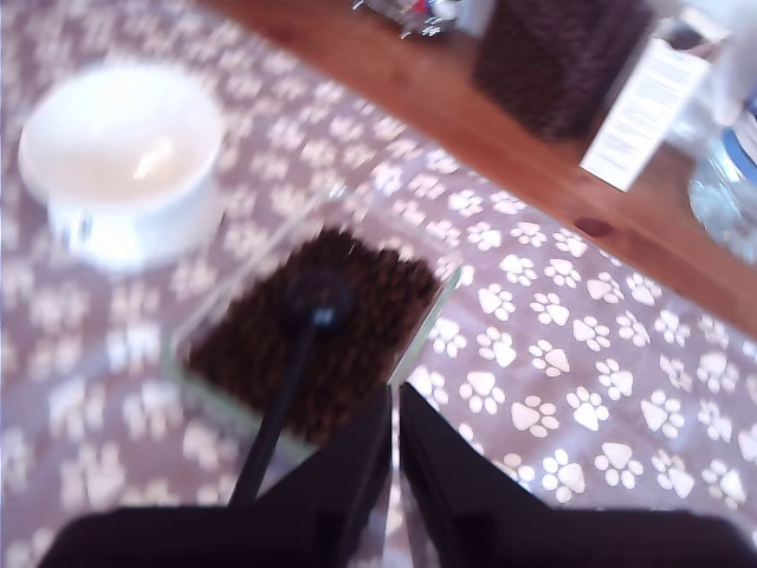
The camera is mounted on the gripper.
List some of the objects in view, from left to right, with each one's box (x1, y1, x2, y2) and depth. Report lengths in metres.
- white bowl: [19, 64, 224, 270], 0.385 m
- clear rectangular container: [162, 186, 462, 462], 0.457 m
- black spoon: [229, 269, 355, 506], 0.310 m
- dark brown container: [474, 0, 652, 141], 0.542 m
- white paper box: [581, 8, 730, 192], 0.467 m
- clear plastic bottle: [690, 98, 757, 265], 0.526 m

